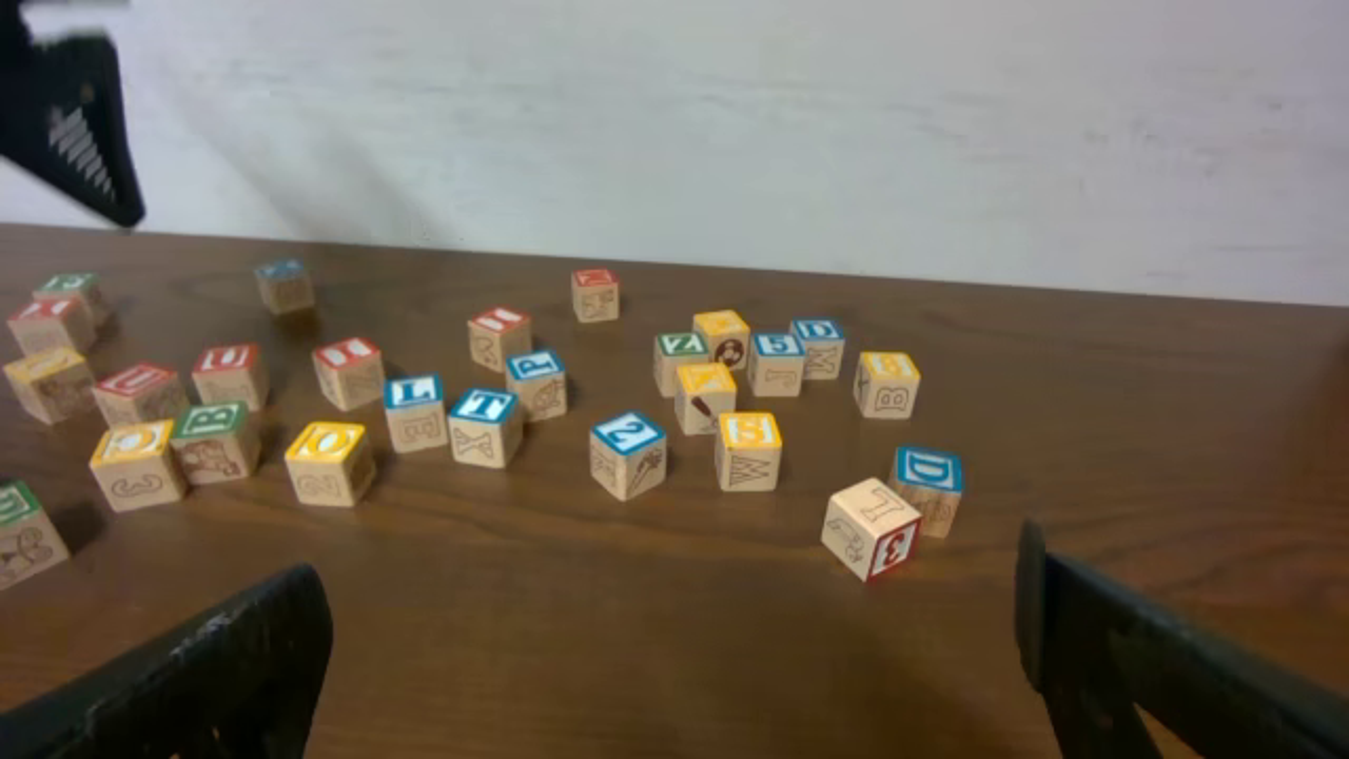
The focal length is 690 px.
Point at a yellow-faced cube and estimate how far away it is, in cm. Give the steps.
Position in the image: (888, 378)
Edges: (887, 353), (887, 418)
Span in the image = 418 - 353 = 65 px
Physical span ≈ 4.0 cm
Distance from the camera = focal length × physical span / span in the image = 690 × 4.0 / 65 = 42.5 cm
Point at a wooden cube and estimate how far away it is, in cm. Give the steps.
Position in the image: (869, 536)
Edges: (831, 498), (905, 558)
Span in the image = √((905 - 831)² + (558 - 498)²) = 95 px
Physical span ≈ 4.5 cm
Distance from the camera = focal length × physical span / span in the image = 690 × 4.5 / 95 = 32.7 cm
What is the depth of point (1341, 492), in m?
0.38
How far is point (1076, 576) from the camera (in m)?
0.09
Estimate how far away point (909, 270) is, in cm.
60.7
